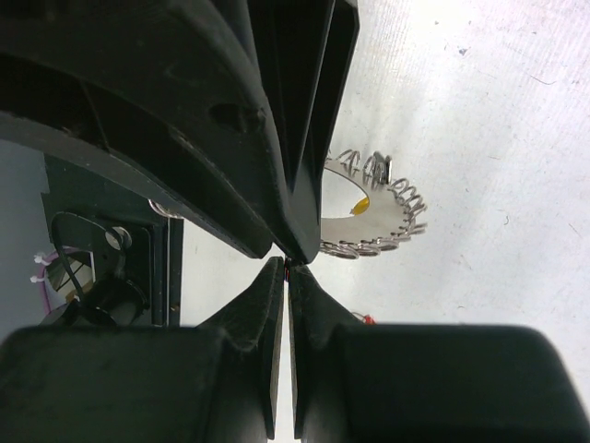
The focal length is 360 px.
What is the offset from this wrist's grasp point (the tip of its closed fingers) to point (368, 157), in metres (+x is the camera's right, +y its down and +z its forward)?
(0.071, -0.075, 0.178)

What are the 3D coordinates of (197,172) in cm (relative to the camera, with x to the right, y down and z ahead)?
(-2.5, -1.3, 9.6)

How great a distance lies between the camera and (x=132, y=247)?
40.1cm

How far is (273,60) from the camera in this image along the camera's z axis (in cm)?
8.8

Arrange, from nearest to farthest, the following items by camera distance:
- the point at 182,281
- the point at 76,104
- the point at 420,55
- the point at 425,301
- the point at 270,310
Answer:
the point at 76,104 → the point at 270,310 → the point at 420,55 → the point at 425,301 → the point at 182,281

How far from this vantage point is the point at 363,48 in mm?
295

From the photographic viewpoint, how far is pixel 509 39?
281mm

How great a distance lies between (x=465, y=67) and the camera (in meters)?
0.293

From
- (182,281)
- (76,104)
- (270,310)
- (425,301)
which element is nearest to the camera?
(76,104)

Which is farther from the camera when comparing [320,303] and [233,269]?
[233,269]

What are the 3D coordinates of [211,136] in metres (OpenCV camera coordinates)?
(-0.015, -0.015, 0.066)

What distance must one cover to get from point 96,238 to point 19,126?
0.381 metres

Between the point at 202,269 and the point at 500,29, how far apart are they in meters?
0.360

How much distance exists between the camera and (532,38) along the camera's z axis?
278 mm

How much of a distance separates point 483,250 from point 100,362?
392 millimetres

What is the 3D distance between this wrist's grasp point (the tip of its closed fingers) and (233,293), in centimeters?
29.2

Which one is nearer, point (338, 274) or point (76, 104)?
point (76, 104)

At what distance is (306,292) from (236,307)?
0.073 ft

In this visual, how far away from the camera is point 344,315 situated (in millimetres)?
88

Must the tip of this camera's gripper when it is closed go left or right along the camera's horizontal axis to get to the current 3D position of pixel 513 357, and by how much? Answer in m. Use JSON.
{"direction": "right", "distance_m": 0.022}

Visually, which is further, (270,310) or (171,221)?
(171,221)

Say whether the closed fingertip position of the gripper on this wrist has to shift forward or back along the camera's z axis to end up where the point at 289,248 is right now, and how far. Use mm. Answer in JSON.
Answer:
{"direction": "back", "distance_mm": 30}

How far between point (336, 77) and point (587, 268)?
387 millimetres

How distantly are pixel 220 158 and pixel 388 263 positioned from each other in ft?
1.099

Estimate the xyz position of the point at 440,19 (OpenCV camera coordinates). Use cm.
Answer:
(11.5, -15.6, 28.0)

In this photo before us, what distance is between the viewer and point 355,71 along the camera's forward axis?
0.304 metres

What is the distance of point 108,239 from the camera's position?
0.401 metres
